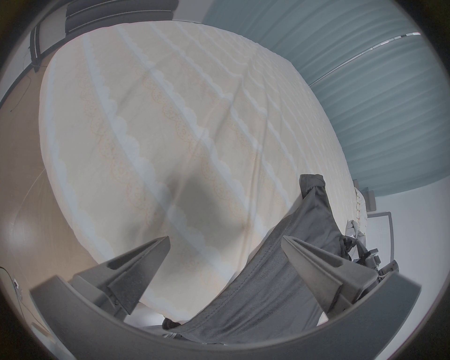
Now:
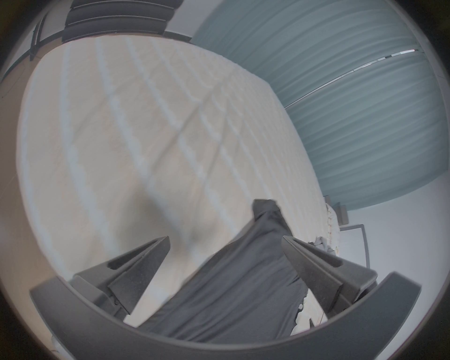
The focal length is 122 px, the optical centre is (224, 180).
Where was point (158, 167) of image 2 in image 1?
[218, 138]
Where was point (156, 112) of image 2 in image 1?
[204, 85]
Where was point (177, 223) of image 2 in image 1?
[241, 194]
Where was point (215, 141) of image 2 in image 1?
[262, 115]
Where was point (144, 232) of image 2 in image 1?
[210, 205]
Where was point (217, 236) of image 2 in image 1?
[275, 209]
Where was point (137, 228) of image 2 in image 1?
[203, 202]
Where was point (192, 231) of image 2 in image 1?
[255, 203]
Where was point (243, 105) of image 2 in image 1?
[276, 82]
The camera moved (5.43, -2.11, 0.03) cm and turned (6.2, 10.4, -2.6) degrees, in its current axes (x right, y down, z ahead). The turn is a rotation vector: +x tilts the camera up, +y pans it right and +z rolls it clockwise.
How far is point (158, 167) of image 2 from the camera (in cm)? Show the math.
In image 1: (218, 138)
Lens distortion: too large to triangulate
Depth by eye ≈ 14.9 cm
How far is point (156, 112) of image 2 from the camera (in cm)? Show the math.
In image 1: (204, 85)
Lens distortion: too large to triangulate
Depth by eye ≈ 16.3 cm
